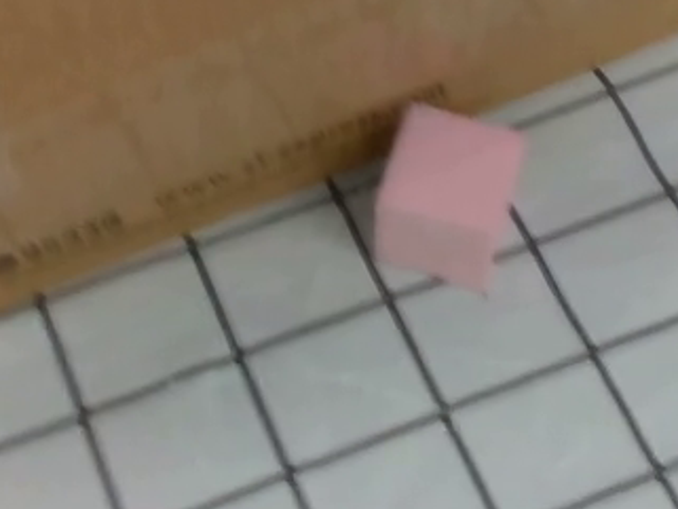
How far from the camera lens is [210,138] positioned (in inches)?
14.25

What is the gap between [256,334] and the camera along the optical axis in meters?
0.39

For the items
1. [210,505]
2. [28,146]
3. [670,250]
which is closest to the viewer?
[28,146]

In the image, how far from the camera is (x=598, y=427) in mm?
373

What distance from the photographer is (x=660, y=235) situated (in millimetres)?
405

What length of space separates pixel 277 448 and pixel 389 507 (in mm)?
38

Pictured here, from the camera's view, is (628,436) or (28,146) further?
(628,436)

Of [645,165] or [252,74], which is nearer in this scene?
[252,74]

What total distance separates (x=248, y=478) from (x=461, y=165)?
111 millimetres

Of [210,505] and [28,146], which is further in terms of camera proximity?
[210,505]

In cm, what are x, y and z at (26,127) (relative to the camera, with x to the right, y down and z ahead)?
(-7.7, -3.1, 32.1)

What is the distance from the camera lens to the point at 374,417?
37.7 cm

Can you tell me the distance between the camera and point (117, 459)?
373 millimetres

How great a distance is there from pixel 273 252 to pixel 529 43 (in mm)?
102

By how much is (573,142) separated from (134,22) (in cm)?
17.2

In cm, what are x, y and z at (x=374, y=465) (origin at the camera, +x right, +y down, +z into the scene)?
(1.0, 6.2, 36.9)

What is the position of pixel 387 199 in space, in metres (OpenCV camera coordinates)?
(0.014, -0.016, 0.369)

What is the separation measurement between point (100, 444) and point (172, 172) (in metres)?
0.08

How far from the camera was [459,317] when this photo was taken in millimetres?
392

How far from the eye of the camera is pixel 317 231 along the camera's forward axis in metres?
0.41

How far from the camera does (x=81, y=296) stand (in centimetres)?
39.9

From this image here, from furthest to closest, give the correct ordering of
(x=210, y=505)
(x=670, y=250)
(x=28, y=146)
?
(x=670, y=250), (x=210, y=505), (x=28, y=146)

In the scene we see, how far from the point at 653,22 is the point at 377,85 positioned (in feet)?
0.35
